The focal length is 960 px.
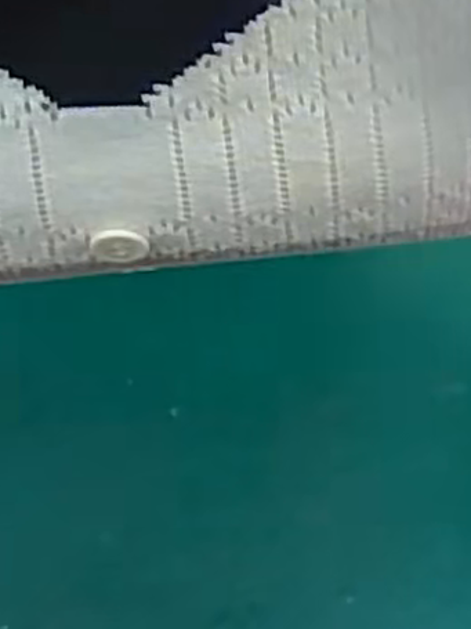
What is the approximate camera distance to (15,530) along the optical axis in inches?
7.40

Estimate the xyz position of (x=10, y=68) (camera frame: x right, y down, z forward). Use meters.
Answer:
(-0.052, -0.057, 0.228)

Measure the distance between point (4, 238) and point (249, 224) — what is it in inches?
2.49

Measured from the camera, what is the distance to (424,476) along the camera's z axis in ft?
0.610

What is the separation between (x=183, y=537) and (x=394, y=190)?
109 millimetres

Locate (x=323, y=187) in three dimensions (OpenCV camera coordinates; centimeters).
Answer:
(2.3, -3.2, 24.3)

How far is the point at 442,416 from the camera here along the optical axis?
0.194 meters

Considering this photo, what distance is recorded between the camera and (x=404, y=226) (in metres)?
0.257

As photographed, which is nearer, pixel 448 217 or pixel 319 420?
pixel 319 420

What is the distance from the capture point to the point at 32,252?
0.258 metres

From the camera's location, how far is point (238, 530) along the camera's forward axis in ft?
0.603

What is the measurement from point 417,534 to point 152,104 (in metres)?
0.118

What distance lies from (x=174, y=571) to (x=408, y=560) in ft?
0.141

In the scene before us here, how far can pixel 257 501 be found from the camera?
187mm

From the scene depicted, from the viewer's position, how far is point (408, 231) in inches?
10.22

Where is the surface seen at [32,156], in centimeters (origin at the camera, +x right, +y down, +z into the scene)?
(-4.9, -3.9, 24.0)

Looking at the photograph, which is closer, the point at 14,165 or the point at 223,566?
the point at 223,566

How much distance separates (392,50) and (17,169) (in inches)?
3.77

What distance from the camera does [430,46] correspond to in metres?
0.221

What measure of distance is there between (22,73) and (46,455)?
9.0cm

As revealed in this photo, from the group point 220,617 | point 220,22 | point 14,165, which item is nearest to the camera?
point 220,617

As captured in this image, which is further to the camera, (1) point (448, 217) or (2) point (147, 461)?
(1) point (448, 217)

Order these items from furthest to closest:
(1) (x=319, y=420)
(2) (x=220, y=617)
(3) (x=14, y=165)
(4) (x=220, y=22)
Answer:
(3) (x=14, y=165)
(4) (x=220, y=22)
(1) (x=319, y=420)
(2) (x=220, y=617)
